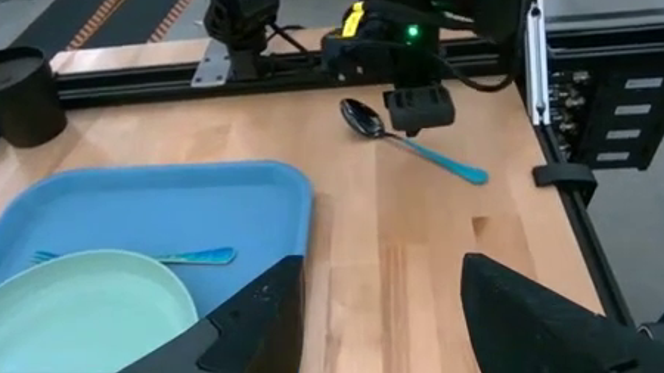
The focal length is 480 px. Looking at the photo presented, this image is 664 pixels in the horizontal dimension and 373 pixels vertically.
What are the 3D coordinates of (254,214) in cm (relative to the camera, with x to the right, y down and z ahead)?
(-8.2, 3.0, 51.2)

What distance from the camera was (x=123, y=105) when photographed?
27.52 inches

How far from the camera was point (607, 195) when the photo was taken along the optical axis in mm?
1526

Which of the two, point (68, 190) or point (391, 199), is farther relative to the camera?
point (68, 190)

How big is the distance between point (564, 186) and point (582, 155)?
26.8 centimetres

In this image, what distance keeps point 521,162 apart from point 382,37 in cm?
21.5

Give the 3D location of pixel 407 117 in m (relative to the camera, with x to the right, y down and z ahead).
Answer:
(0.065, -0.059, 0.411)

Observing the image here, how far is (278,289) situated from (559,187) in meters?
0.469

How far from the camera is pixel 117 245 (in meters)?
0.505

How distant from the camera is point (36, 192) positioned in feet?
1.818

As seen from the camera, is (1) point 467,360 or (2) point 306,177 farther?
(2) point 306,177

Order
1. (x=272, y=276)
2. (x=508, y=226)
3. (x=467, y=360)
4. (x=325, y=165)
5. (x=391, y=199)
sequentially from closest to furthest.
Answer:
1. (x=272, y=276)
2. (x=467, y=360)
3. (x=508, y=226)
4. (x=391, y=199)
5. (x=325, y=165)

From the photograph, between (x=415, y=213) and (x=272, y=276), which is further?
(x=415, y=213)

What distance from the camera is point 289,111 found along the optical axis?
0.639 m

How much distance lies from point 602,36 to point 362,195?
0.418 metres

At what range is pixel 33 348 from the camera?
1.392ft

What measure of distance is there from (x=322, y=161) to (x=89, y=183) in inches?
10.87

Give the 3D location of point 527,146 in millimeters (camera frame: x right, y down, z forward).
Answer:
(220, -45, 534)

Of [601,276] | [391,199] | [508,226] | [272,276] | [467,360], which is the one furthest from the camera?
[391,199]

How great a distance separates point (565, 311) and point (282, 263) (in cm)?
5.3

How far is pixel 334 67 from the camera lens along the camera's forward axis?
0.439 meters

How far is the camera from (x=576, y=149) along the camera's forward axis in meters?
0.707

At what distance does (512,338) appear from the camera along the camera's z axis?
0.261ft
